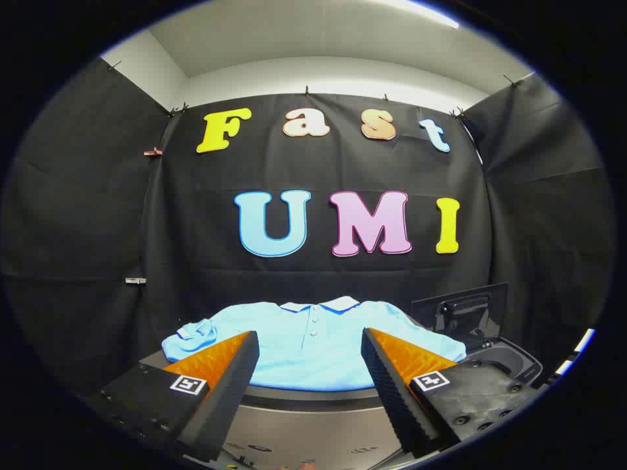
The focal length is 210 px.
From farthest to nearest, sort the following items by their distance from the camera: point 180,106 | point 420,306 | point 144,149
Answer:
point 180,106 → point 144,149 → point 420,306

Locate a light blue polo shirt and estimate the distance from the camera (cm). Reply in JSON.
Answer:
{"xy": [305, 349], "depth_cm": 22.3}

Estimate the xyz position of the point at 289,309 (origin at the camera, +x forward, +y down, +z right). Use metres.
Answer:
(0.368, 0.155, -0.043)

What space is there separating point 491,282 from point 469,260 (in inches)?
10.25

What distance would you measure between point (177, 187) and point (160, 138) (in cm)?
38.3

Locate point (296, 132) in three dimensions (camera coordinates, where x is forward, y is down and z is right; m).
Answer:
(0.915, -0.566, -0.080)

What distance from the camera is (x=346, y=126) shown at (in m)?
0.93

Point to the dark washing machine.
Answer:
[504,360]

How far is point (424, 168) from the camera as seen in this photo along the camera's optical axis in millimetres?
932

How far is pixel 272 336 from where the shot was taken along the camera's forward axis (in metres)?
0.26

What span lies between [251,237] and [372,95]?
1.14 metres

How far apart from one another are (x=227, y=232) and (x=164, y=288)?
43.2 centimetres

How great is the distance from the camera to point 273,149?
899mm

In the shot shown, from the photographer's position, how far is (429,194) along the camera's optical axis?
921mm

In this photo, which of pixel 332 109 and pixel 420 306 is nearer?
pixel 420 306

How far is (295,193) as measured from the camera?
2.926 ft

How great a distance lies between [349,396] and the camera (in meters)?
0.14

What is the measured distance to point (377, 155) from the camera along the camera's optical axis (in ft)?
3.04

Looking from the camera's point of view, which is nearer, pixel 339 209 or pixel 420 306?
pixel 420 306
